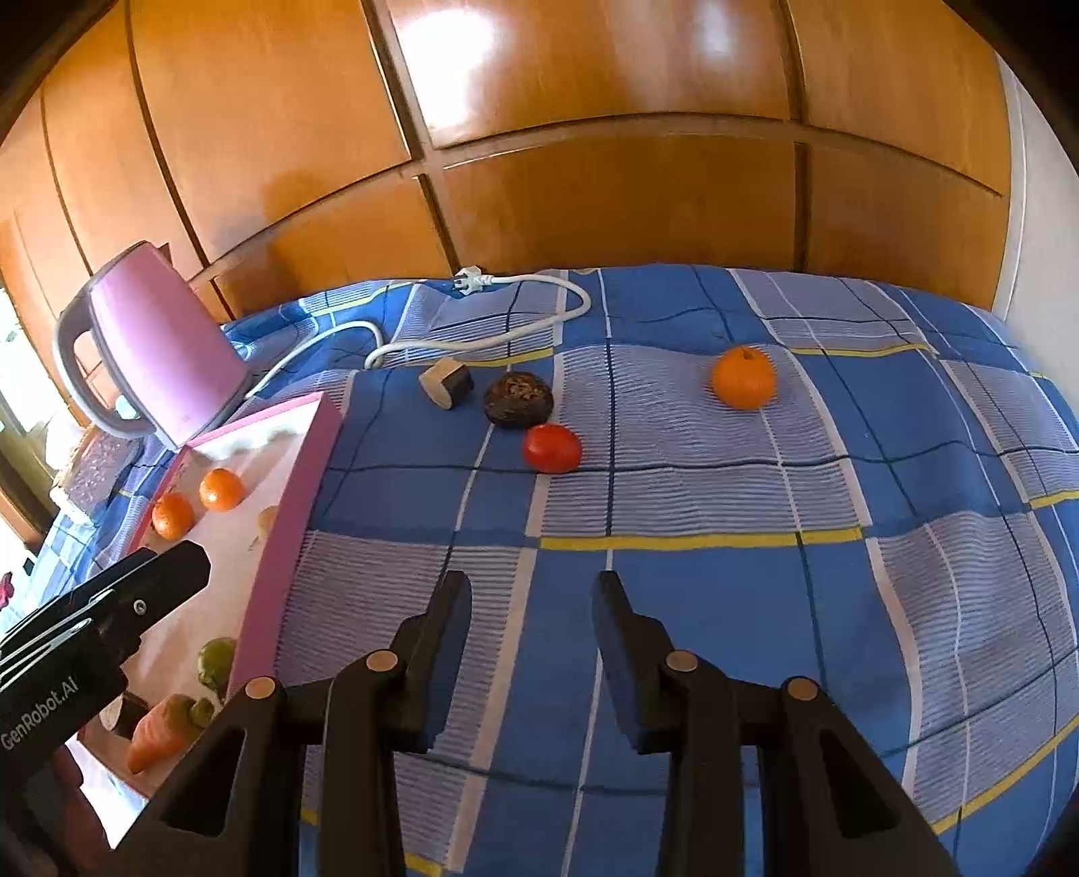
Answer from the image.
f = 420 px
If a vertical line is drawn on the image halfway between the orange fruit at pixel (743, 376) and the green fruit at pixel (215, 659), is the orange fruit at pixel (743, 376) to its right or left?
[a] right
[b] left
a
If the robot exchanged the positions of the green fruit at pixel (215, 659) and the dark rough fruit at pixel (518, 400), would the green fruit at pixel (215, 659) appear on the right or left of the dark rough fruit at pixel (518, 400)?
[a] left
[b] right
b
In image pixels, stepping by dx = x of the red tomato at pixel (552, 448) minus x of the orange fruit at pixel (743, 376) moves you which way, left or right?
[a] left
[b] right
a
